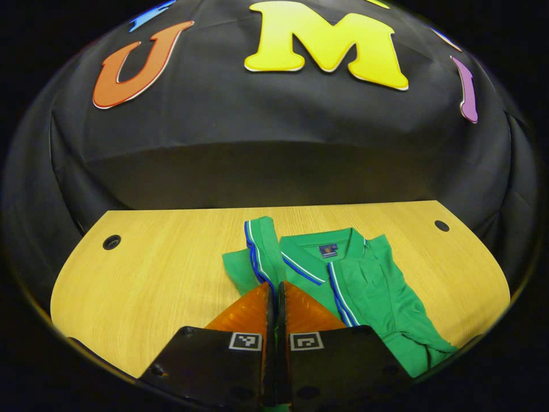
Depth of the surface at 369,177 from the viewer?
15.9 inches
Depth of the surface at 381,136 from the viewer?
13.2 inches
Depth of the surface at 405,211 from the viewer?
16.5 inches
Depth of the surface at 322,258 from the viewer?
11.1 inches
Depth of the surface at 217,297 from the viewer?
8.8 inches
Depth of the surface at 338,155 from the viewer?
14.4 inches
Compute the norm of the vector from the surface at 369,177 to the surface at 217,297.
17.0 inches
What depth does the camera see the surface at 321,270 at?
10.1 inches
